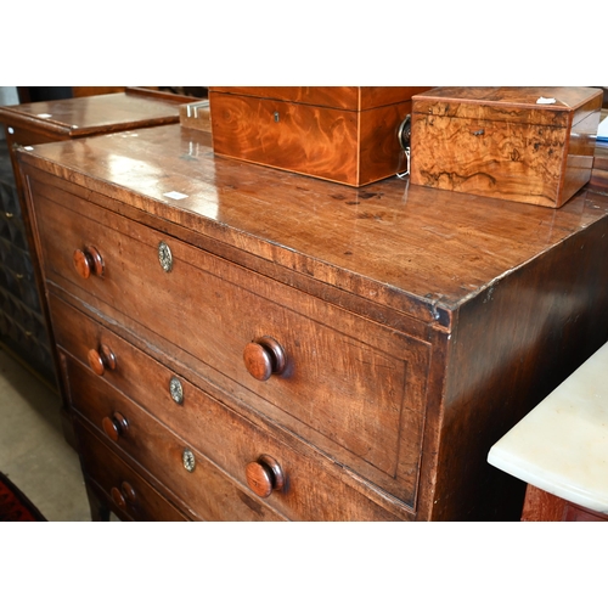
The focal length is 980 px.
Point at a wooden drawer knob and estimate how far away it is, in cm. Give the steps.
Pixel: (264, 358)
Edges: (259, 380), (269, 336)
Apparent span = √((269 - 259)² + (380 - 336)²) = 45 px
Physical span ≈ 6.2 cm
Depth = focal length · physical span / apparent span = 980 · 6.2 / 45 = 135.0 cm
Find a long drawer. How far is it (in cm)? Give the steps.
Pixel: (236, 331)
Edges: (35, 203), (418, 433)
Apparent span = √((418 - 35)² + (433 - 203)²) = 447 px
Physical span ≈ 62.2 cm
Depth = focal length · physical span / apparent span = 980 · 62.2 / 447 = 136.4 cm
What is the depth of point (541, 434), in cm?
119.2
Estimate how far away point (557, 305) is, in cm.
133.9
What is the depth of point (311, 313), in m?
1.290
